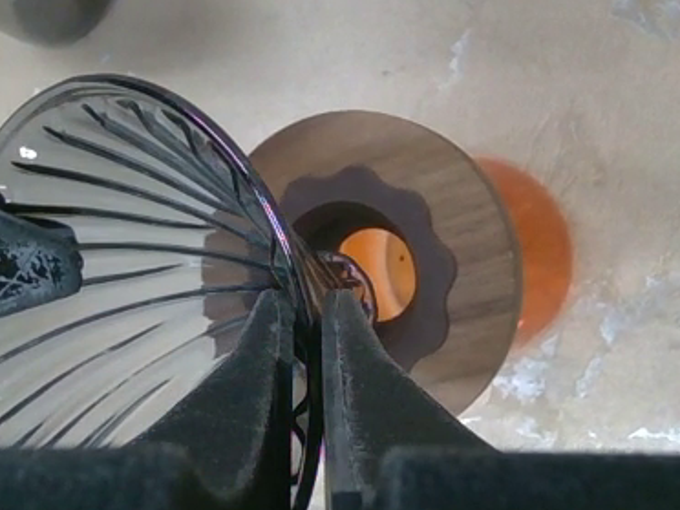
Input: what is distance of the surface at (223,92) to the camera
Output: Its depth is about 0.413 m.
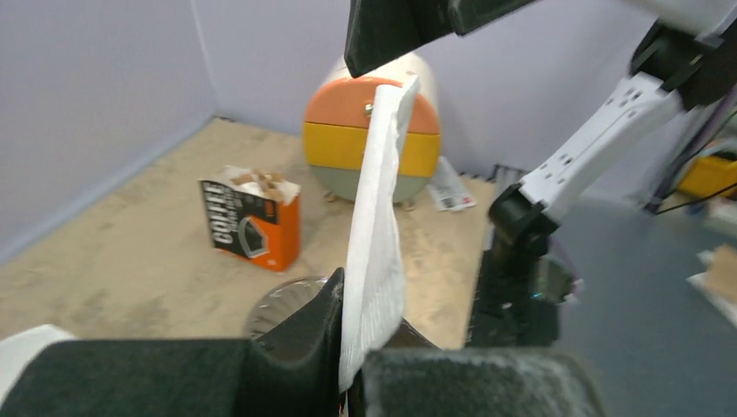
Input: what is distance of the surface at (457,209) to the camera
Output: Its depth is about 0.719 m.
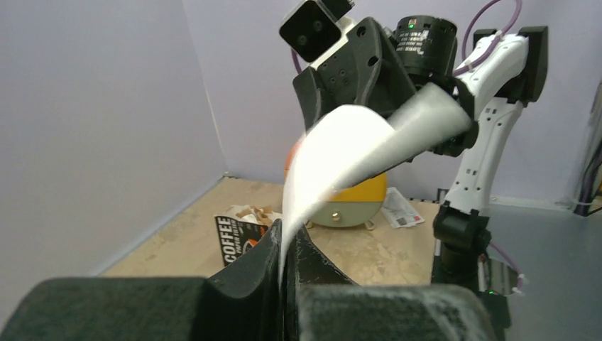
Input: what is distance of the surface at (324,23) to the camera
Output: Its depth is about 0.246 m.
